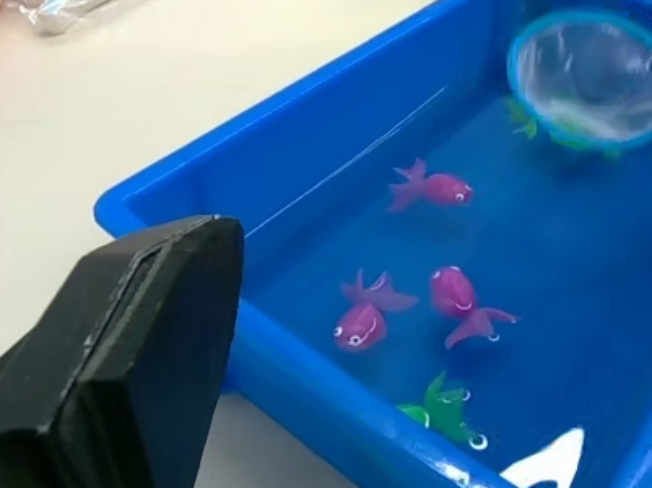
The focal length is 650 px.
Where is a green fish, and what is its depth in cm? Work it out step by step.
Pixel: (441, 413)
Edge pixels: (424, 393), (486, 445)
Apparent size = √((486 - 424)² + (445 - 393)²) = 81 px
Real size ≈ 2.8 cm
Depth = focal length × real size / apparent size = 650 × 2.8 / 81 = 22.5 cm
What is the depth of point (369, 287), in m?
0.26
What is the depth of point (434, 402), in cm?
22.6
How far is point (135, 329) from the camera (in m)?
0.06
